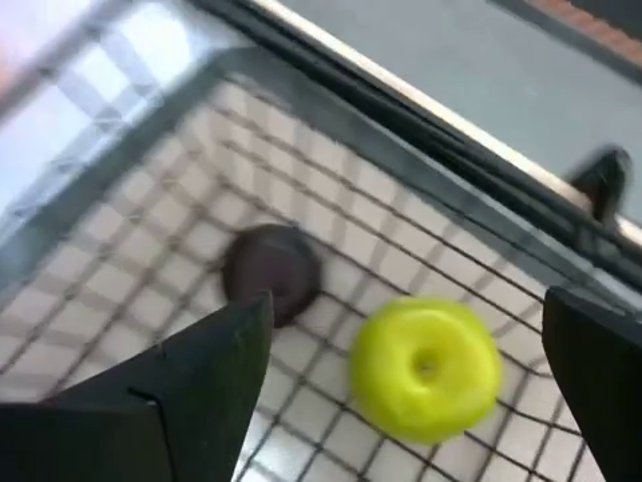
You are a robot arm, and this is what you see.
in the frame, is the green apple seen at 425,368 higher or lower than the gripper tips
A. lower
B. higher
A. lower
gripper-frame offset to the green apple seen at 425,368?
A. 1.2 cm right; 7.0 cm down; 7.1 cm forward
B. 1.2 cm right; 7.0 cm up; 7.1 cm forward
A. 1.2 cm right; 7.0 cm down; 7.1 cm forward
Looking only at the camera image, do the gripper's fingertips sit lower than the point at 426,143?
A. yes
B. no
A. yes
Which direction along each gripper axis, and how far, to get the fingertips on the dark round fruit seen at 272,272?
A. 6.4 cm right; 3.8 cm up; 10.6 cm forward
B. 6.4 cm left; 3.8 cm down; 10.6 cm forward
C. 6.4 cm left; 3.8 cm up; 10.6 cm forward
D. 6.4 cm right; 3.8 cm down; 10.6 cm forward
B. 6.4 cm left; 3.8 cm down; 10.6 cm forward
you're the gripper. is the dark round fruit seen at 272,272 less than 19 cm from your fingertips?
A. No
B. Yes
B. Yes
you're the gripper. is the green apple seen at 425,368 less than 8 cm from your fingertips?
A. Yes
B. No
B. No
